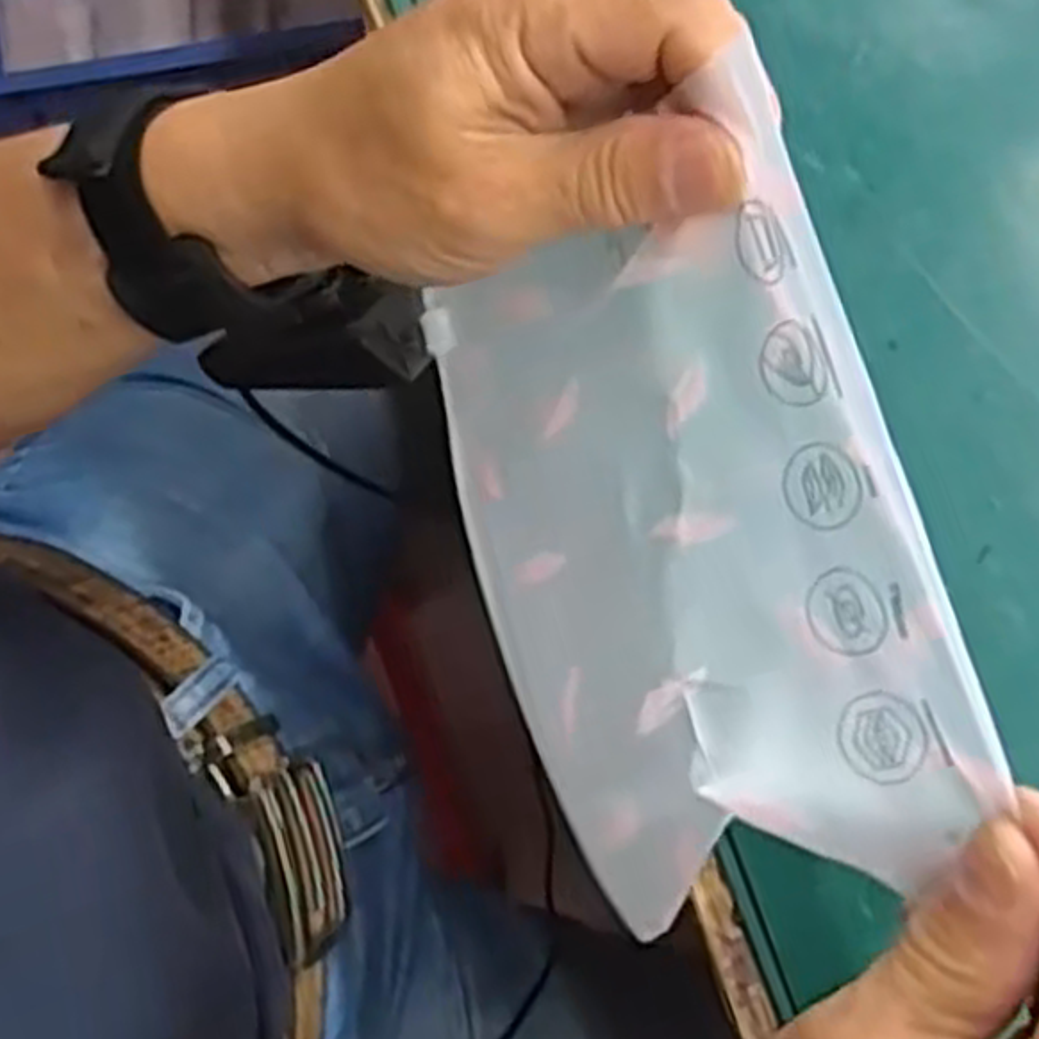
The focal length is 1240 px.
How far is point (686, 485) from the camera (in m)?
0.246
